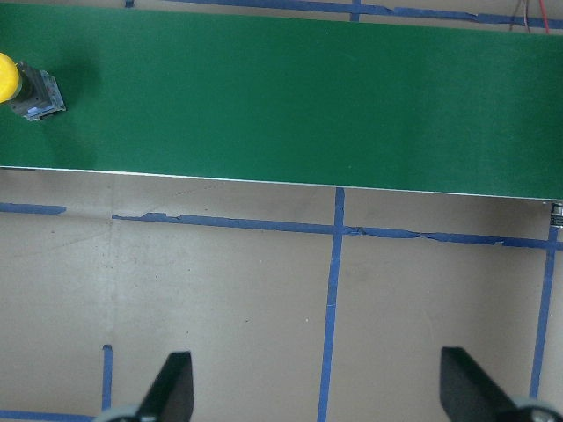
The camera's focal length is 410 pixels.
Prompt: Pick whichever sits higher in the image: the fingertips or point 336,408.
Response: the fingertips

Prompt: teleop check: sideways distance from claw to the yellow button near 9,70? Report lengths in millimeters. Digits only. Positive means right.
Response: -218

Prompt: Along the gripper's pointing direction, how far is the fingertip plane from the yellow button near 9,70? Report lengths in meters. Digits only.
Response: 0.161

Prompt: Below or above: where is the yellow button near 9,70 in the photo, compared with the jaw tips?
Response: above

